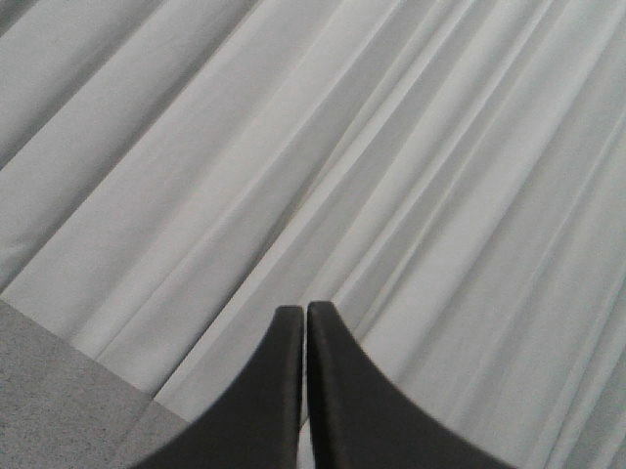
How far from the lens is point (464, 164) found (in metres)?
0.90

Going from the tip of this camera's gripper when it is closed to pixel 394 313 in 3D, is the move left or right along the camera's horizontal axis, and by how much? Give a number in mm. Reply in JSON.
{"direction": "right", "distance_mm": 163}

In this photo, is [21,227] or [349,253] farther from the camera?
[349,253]

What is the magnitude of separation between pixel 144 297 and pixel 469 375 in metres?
0.61

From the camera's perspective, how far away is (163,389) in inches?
29.79

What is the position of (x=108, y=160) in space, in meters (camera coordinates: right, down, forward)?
(-0.300, -0.087, 0.747)

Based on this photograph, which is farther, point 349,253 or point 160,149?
point 349,253

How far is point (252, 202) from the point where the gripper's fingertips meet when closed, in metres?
0.68

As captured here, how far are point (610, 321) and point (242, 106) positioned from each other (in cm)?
78.6

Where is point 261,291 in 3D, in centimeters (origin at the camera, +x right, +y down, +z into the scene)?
(-6.9, 12.5, 80.8)

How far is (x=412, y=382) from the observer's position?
89.6 cm

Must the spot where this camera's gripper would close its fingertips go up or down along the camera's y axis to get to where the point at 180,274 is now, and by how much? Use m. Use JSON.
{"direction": "down", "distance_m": 0.061}

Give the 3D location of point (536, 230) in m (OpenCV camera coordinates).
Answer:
(0.444, 0.024, 0.925)

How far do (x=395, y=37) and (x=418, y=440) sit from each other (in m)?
0.86

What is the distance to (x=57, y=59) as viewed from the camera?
0.72 meters

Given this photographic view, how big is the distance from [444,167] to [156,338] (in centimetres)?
57.9

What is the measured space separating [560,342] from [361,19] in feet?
2.37

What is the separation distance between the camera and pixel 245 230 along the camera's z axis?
79.6cm

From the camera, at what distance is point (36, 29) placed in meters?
0.70

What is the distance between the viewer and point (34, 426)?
0.48m

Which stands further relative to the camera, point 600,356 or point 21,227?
point 600,356

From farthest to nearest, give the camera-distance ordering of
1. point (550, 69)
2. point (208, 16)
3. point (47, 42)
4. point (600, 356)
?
point (600, 356), point (550, 69), point (208, 16), point (47, 42)

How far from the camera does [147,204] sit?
770 mm

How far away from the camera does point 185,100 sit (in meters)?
0.77

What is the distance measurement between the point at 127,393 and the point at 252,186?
1.198 feet

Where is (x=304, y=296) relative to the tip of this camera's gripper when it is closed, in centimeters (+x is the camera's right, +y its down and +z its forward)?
(0.3, 10.8, 71.6)

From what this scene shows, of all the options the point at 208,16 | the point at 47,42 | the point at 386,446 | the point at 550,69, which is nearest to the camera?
the point at 386,446
